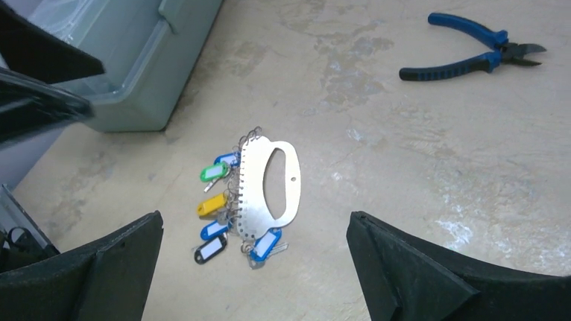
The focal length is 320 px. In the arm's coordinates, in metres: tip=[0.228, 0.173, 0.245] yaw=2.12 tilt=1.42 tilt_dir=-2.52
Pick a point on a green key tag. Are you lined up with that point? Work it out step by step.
Green key tag: pixel (216, 171)
Going straight down, the gripper lands at: (353, 316)
Gap right in the image ~ -0.159 m
Gap up in the image ~ 0.203 m
Image right, in the arm's axes = (cos(yaw), sin(yaw)) = (cos(2.12), sin(2.12)) = (-0.522, 0.853)
Image up, in the arm's axes = (-sin(yaw), cos(yaw)) = (-0.853, -0.522)
Move = gap right * image right + gap up * image up = -0.159 * (-0.522, 0.853) + 0.203 * (-0.853, -0.522) = (-0.090, -0.242) m
Target = tip + move = (0.228, 0.173) + (-0.090, -0.242) = (0.138, -0.069) m
Length of the move = sqrt((-0.090)**2 + (-0.242)**2) = 0.258 m
Lined up (within 0.02 m)? 0.258 >= 0.02, so no
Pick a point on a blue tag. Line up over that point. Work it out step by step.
Blue tag: pixel (214, 229)
Going straight down, the gripper lands at: (353, 316)
Gap right in the image ~ -0.158 m
Gap up in the image ~ 0.115 m
Image right, in the arm's axes = (cos(yaw), sin(yaw)) = (cos(2.12), sin(2.12)) = (-0.522, 0.853)
Image up, in the arm's axes = (-sin(yaw), cos(yaw)) = (-0.853, -0.522)
Move = gap right * image right + gap up * image up = -0.158 * (-0.522, 0.853) + 0.115 * (-0.853, -0.522) = (-0.016, -0.195) m
Target = tip + move = (0.228, 0.173) + (-0.016, -0.195) = (0.212, -0.022) m
Length of the move = sqrt((-0.016)**2 + (-0.195)**2) = 0.196 m
Already lined up (within 0.02 m)? 0.196 >= 0.02, so no
